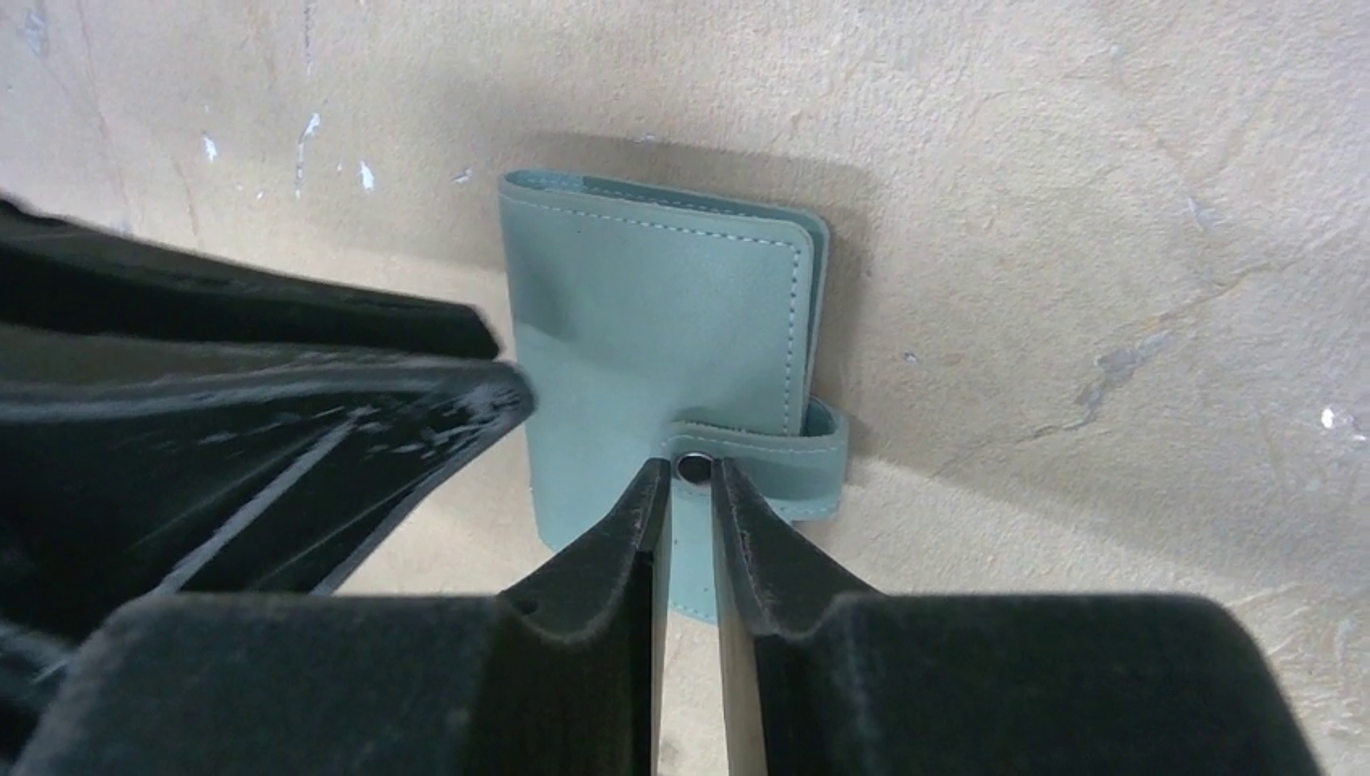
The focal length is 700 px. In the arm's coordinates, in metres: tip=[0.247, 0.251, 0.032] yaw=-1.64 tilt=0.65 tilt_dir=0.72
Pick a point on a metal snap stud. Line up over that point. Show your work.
Metal snap stud: at (692, 464)
Going straight down, the gripper lands at: (697, 464)
Offset right in the picture ≈ -0.002 m
Offset up in the picture ≈ 0.000 m
Picture right, in the arm's axes = (cos(yaw), sin(yaw)) = (cos(-1.64), sin(-1.64)) = (-0.069, -0.998)
Picture up, in the arm's axes = (-sin(yaw), cos(yaw)) = (0.998, -0.069)
Move = offset right × picture right + offset up × picture up = -0.002 × (-0.069, -0.998) + 0.000 × (0.998, -0.069) = (0.000, 0.002) m
Target = tip + move = (0.247, 0.251) + (0.000, 0.002) = (0.247, 0.253) m
Distance to move = √(0.000² + 0.002²) = 0.002 m
Lined up before the move (within 0.02 m)? 0.002 < 0.02, so yes
